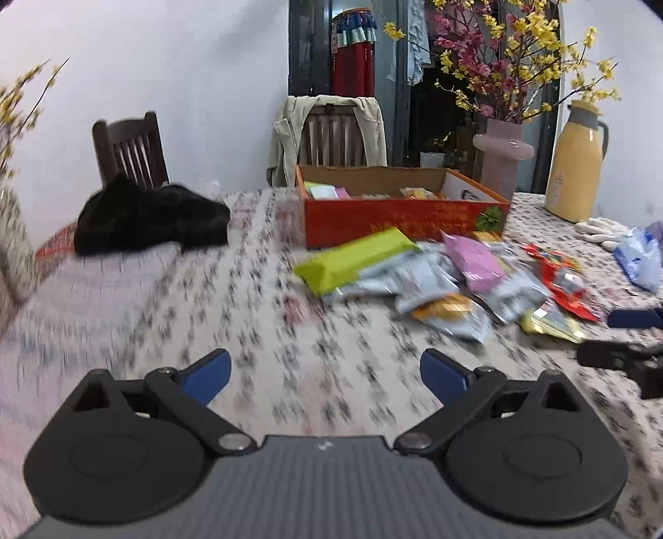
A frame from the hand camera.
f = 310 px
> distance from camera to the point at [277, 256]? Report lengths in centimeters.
39.9 cm
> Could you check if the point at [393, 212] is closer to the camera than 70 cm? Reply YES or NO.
YES
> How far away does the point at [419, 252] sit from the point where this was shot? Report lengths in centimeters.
33.8 cm
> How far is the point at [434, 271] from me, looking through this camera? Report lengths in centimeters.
29.1 cm
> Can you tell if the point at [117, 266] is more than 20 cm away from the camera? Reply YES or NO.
YES
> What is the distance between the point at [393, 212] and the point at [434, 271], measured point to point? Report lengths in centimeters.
13.7 cm
